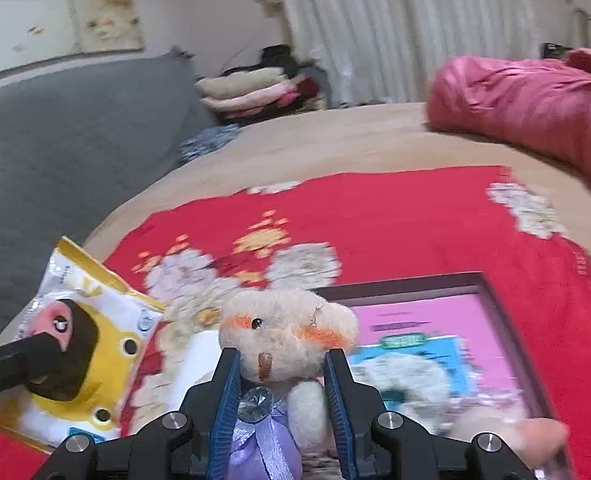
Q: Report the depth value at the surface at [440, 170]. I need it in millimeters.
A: ~657 millimetres.
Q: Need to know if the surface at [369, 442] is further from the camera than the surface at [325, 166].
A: No.
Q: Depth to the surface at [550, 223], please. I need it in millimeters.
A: ~428 millimetres.
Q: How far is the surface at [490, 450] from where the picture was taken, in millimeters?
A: ~58 millimetres.
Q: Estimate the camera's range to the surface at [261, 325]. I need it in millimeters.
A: ~122 millimetres.
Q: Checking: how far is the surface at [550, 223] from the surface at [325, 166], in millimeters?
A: ~572 millimetres.
